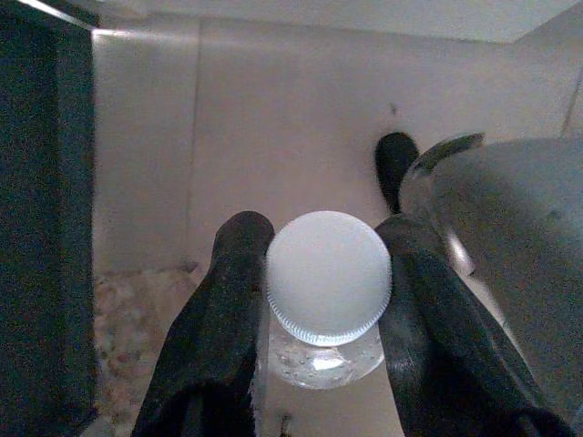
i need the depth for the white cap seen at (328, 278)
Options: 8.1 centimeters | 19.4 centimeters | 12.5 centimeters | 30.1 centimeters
8.1 centimeters

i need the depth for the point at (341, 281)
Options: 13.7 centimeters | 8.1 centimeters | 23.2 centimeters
8.1 centimeters

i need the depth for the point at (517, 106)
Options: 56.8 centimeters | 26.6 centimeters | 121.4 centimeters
56.8 centimeters

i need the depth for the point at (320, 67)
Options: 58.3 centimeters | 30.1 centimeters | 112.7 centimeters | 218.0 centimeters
58.3 centimeters

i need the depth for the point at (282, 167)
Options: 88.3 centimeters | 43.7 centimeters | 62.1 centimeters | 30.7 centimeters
62.1 centimeters

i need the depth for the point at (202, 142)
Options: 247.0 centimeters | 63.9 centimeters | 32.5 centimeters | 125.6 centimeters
63.9 centimeters

